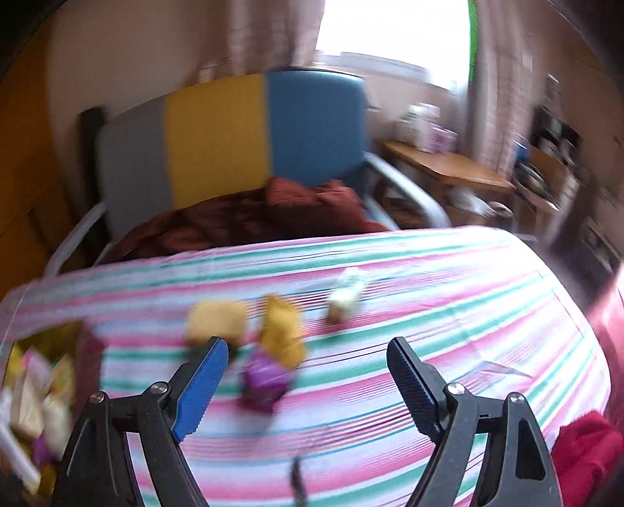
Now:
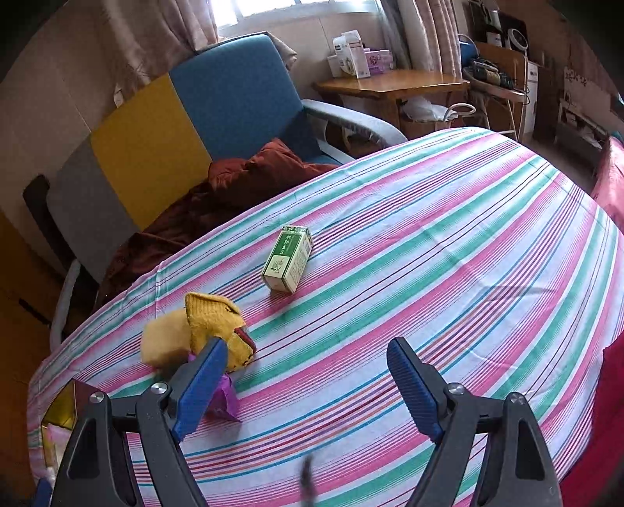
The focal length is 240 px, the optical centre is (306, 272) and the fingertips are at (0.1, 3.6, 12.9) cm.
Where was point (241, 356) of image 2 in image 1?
[294, 361]
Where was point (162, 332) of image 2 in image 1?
[218, 316]
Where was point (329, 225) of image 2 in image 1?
[380, 279]
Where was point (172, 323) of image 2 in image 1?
[230, 312]
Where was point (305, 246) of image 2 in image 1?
[362, 289]
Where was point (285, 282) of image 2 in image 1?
[340, 312]
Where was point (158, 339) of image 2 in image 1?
[214, 320]
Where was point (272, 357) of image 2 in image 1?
[317, 368]
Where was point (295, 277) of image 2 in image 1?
[348, 310]
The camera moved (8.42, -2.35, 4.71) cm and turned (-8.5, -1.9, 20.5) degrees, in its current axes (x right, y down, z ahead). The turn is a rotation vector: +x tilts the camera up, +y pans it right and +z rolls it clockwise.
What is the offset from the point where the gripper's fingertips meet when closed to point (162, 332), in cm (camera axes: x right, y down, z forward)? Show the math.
In image 1: (218, 316)
Lens distortion: too large to triangulate
Depth ≈ 22.7 cm
Right of the camera ≈ -16.1 cm
Down from the camera ≈ 6.7 cm
From the fingertips = (right, down, depth) - fingertips = (-16.1, 6.7, 22.7) - (0.1, 3.6, 12.9) = (-16.2, 3.1, 9.8) cm
If I closed now, would that point be between the fingertips? no
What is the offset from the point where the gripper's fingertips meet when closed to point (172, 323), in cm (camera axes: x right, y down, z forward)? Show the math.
In image 1: (230, 312)
Lens distortion: too large to triangulate
Depth ≈ 23.1 cm
Right of the camera ≈ -14.8 cm
Down from the camera ≈ 5.7 cm
From the fingertips = (right, down, depth) - fingertips = (-14.8, 5.7, 23.1) - (0.1, 3.6, 12.9) = (-14.9, 2.1, 10.2) cm
If I closed now, would that point be between the fingertips? no
